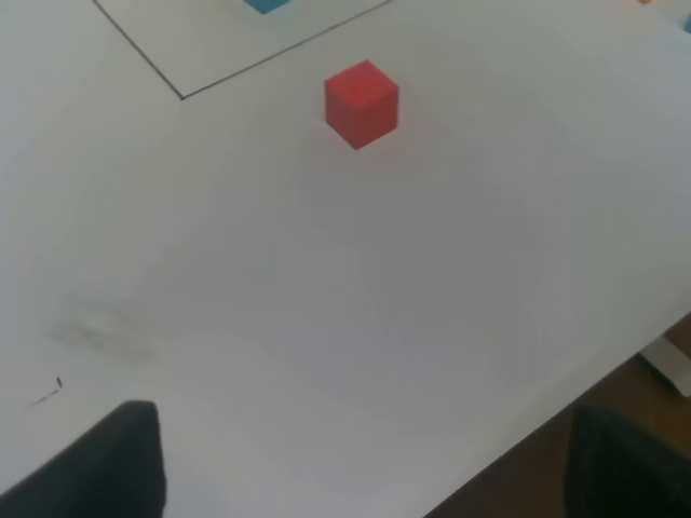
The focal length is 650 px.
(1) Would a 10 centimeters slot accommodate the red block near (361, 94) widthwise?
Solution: yes
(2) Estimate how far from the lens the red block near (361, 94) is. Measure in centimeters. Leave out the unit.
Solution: 46.0
